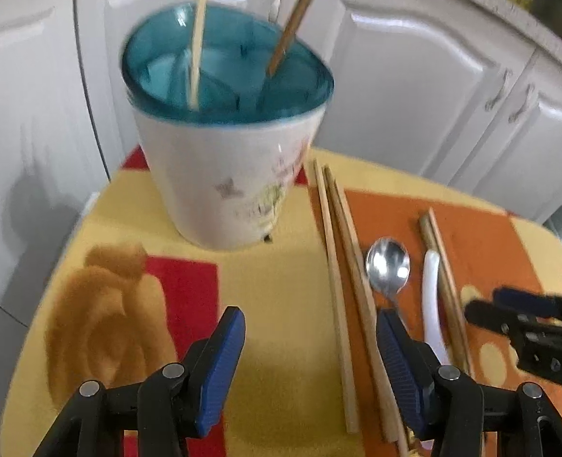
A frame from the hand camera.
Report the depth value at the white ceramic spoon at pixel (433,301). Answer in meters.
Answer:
0.202 m
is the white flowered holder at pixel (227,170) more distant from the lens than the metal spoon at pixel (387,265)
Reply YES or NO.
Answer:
NO
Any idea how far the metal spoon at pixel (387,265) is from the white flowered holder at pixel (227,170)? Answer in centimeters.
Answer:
13.0 cm
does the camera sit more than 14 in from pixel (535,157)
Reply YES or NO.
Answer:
YES
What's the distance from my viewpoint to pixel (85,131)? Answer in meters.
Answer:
0.577 m
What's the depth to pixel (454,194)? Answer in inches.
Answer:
11.7 in
